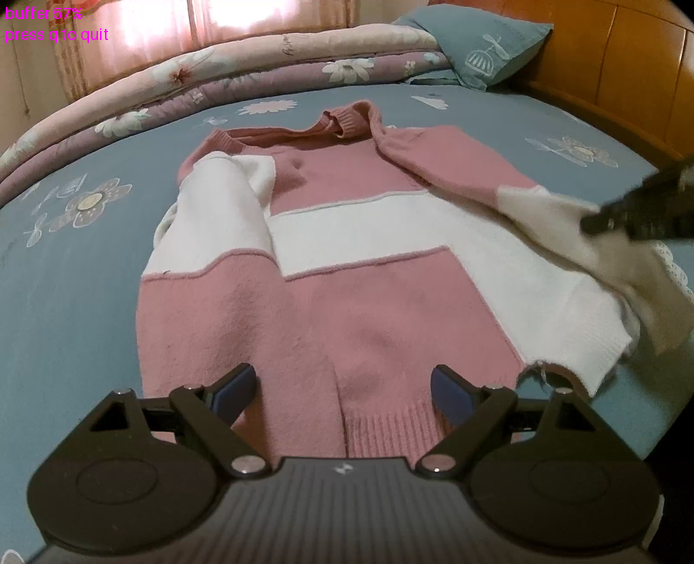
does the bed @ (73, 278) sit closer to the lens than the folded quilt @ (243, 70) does Yes.
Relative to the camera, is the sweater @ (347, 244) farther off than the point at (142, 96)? No.
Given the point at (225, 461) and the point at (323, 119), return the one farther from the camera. The point at (323, 119).
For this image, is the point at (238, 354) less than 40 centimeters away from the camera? Yes.
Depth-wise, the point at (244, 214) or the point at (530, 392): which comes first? The point at (530, 392).
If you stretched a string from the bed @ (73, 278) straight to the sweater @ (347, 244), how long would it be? 31.2 centimeters.
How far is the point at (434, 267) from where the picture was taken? 24.2 centimeters.
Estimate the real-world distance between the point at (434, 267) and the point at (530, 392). 11.8 centimeters.
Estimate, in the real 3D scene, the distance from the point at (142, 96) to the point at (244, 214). 88.1 centimeters.
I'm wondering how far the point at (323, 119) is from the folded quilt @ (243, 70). 58.9 centimeters.
